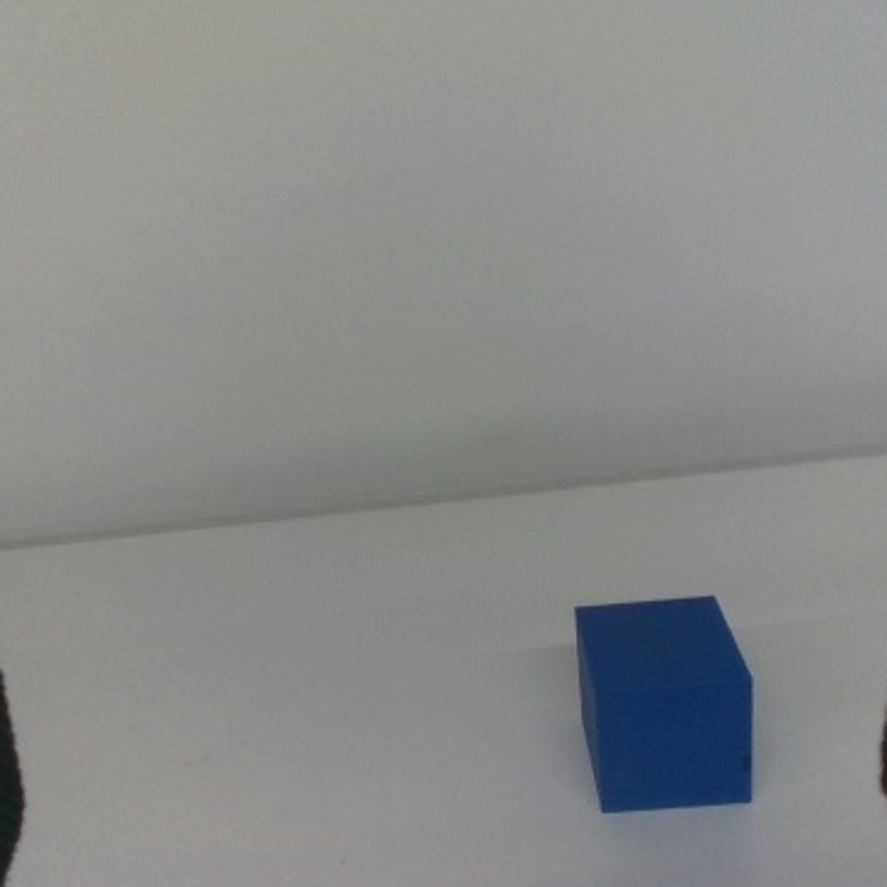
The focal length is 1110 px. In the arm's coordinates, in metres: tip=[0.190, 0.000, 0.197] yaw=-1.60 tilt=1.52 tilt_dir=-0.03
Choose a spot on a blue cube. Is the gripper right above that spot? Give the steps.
Blue cube: pixel (664, 703)
Spot straight below the gripper: below the image
Offset right in the image ≈ 0.067 m
Offset up in the image ≈ 0.189 m
Image right, in the arm's axes = (cos(yaw), sin(yaw)) = (cos(-1.60), sin(-1.60)) = (-0.029, -1.000)
Image up, in the arm's axes = (-sin(yaw), cos(yaw)) = (1.000, -0.029)
Move = offset right · image right + offset up · image up = 0.067 · (-0.029, -1.000) + 0.189 · (1.000, -0.029) = (0.187, -0.072) m
Goal = tip + move = (0.190, 0.000) + (0.187, -0.072) = (0.377, -0.072) m
Distance to move = √(0.187² + (-0.072)²) = 0.200 m
Lined up (within 0.02 m)? 0.200 ≥ 0.02, so no
